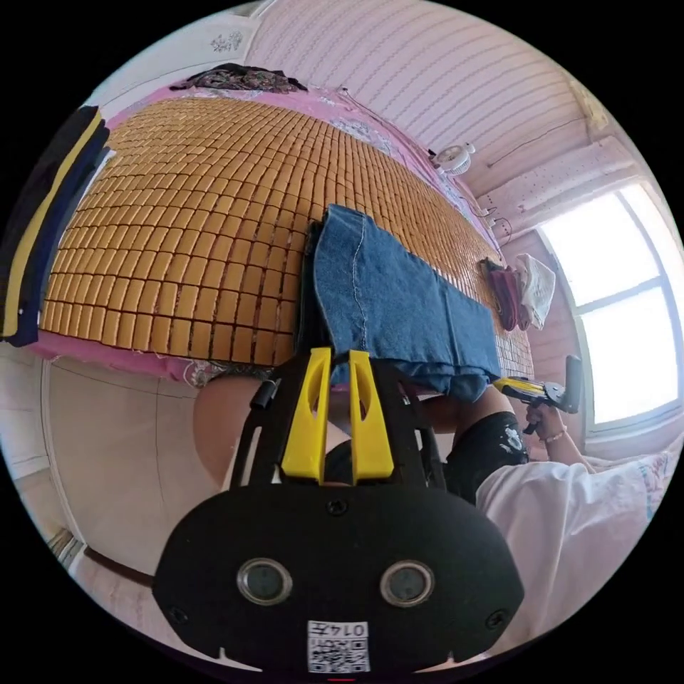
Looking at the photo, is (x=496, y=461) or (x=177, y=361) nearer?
(x=177, y=361)

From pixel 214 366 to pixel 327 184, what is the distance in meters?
0.477

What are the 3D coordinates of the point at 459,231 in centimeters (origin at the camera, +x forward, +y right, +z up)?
(81.2, 58.2, 59.2)

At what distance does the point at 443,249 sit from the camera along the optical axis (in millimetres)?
633

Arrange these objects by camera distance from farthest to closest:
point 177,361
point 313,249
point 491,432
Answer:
point 491,432 > point 313,249 > point 177,361

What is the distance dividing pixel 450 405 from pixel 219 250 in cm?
84.8

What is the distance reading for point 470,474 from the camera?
381 mm

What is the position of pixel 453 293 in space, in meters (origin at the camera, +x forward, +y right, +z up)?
(0.489, 0.300, 0.151)

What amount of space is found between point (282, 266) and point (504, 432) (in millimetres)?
707

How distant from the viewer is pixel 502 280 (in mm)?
732

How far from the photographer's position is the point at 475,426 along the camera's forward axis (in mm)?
526

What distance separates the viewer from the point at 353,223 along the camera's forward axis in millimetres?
308

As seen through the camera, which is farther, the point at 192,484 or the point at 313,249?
the point at 192,484

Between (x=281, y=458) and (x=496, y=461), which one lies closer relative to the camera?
(x=281, y=458)

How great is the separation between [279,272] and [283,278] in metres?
0.012

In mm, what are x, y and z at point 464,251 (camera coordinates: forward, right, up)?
(759, 550, 442)

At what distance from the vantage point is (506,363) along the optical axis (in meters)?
0.730

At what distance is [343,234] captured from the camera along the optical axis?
292 mm

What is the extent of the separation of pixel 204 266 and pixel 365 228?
27.0 centimetres

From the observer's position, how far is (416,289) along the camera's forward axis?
38.8 centimetres

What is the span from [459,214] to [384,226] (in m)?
0.884

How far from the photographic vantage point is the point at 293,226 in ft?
1.040

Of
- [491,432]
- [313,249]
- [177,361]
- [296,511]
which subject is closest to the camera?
[296,511]
